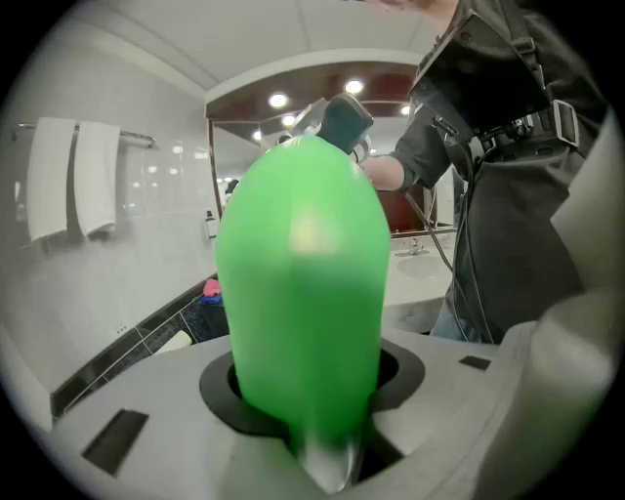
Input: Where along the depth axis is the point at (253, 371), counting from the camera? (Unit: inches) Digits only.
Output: 2.0
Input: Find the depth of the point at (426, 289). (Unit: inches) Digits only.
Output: 21.3
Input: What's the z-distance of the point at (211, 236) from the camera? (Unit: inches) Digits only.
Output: 30.4
